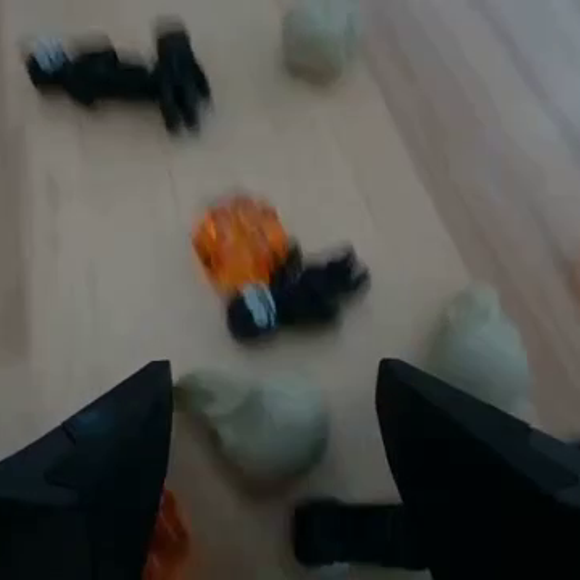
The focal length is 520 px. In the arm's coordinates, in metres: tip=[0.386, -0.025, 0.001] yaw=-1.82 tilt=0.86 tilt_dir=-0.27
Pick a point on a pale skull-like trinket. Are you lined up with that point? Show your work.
Pale skull-like trinket: at (258, 422)
Going straight down, the gripper lands at: (274, 382)
Gap right in the picture ≈ -0.004 m
Gap up in the picture ≈ -0.009 m
Picture right, in the arm's axes = (cos(yaw), sin(yaw)) = (cos(-1.82), sin(-1.82)) = (-0.247, -0.969)
Picture up, in the arm's axes = (-sin(yaw), cos(yaw)) = (0.969, -0.247)
Move = gap right · picture right + gap up · picture up = -0.004 · (-0.247, -0.969) + (-0.009) · (0.969, -0.247) = (-0.008, 0.006) m
New position = tip + move = (0.386, -0.025) + (-0.008, 0.006) = (0.378, -0.019) m
Distance to move = √((-0.008)² + 0.006²) = 0.010 m
Lined up (within 0.02 m)? 0.010 < 0.02, so yes
